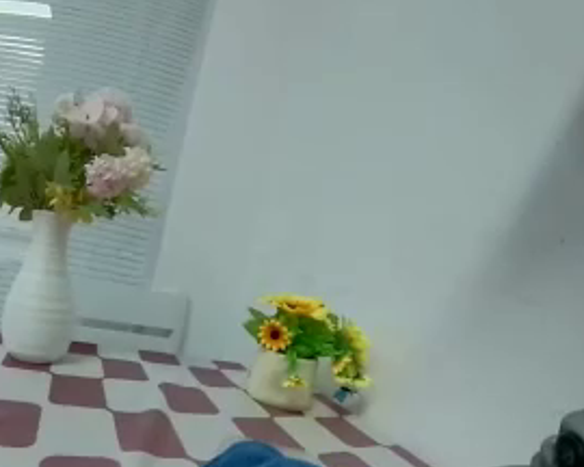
Is the separation between the spot at column 204, row 117 and the camera under 200 centimetres? (Y/N)
Y

Where along the depth axis is the spot at column 440, row 381, counting from the camera? [cm] A rough figure will do.
approx. 41 centimetres

Range to the spot at column 323, row 208? [cm] A rough figure will do.
approx. 73 centimetres

